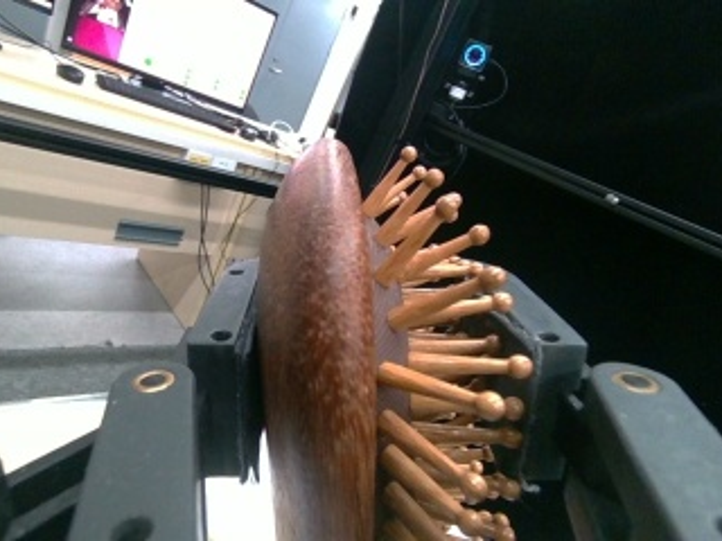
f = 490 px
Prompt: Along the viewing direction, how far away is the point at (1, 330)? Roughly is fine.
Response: 4 ft

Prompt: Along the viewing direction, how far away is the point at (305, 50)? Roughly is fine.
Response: 15 ft

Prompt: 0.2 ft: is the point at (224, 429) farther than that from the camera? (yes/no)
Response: yes

